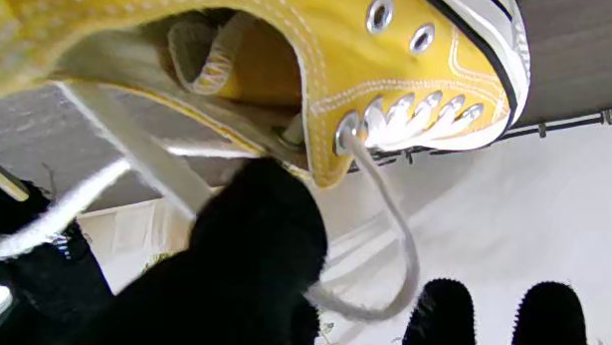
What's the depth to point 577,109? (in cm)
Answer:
38.4 cm.
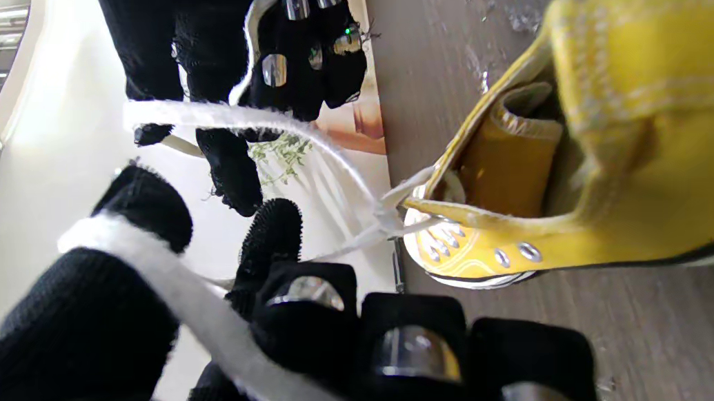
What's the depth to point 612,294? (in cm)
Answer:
15.0 cm.
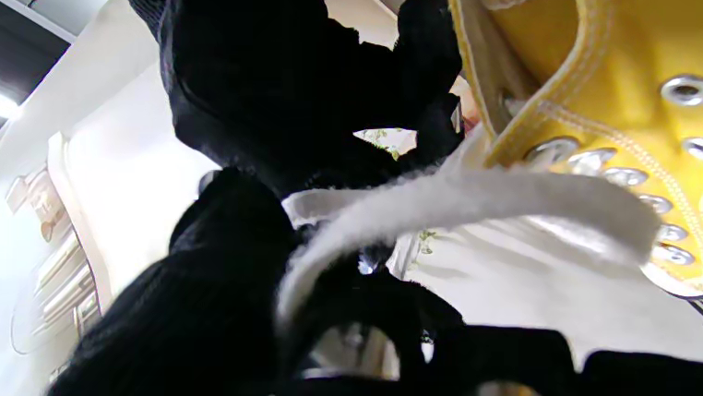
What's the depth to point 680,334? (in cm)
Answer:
38.9 cm.
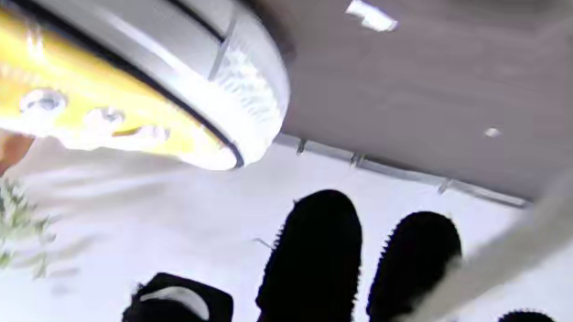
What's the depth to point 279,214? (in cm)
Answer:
43.9 cm.
